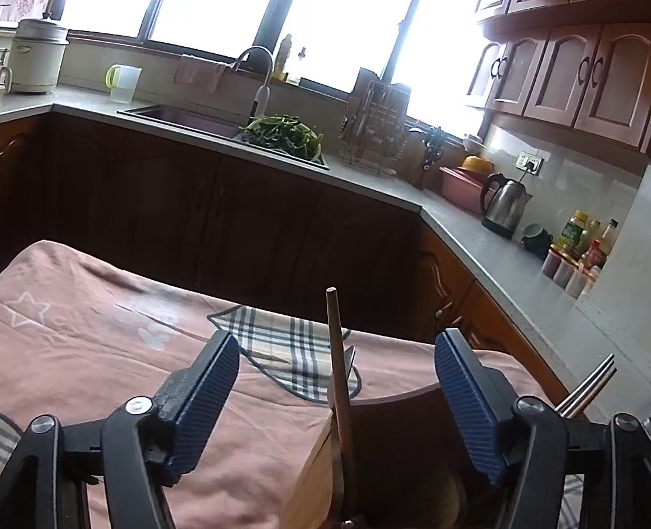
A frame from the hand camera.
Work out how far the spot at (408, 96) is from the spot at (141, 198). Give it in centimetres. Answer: 121.2 cm.
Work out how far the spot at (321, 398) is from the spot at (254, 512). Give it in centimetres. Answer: 15.9 cm.
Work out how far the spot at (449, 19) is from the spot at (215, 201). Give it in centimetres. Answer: 159.5 cm.
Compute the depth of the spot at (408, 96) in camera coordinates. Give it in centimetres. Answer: 149.3 cm.
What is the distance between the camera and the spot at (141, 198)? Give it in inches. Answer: 44.6 in.
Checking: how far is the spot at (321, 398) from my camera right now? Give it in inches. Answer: 14.7 in.
